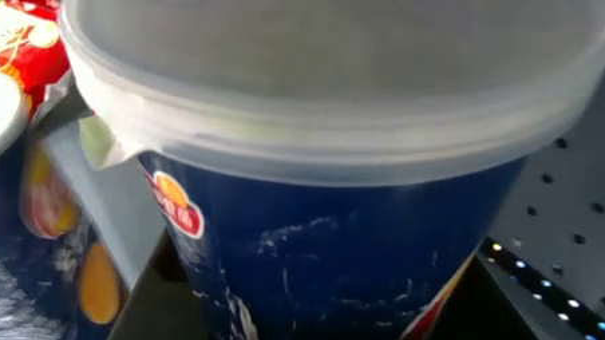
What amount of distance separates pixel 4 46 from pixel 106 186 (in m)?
0.198

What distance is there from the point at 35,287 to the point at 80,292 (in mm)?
36

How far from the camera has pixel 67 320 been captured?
202 millimetres

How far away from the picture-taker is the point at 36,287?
0.591 ft

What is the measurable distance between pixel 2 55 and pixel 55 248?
34.6cm

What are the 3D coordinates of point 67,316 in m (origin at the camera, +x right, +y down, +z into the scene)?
(-0.113, 0.071, 0.201)

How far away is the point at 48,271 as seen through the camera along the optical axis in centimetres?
18.5

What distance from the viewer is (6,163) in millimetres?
155

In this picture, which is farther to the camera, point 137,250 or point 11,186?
point 137,250

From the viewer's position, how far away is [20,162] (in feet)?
0.534

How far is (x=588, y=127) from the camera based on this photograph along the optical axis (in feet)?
0.645

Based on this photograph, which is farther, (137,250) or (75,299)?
(137,250)

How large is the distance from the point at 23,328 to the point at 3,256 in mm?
44

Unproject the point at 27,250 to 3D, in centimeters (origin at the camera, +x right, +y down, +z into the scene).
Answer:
(-11.4, 3.4, 17.1)

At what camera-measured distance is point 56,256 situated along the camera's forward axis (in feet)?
0.623

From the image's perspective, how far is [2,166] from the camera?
0.154 m

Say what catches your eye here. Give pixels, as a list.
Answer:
- held can (344, 193)
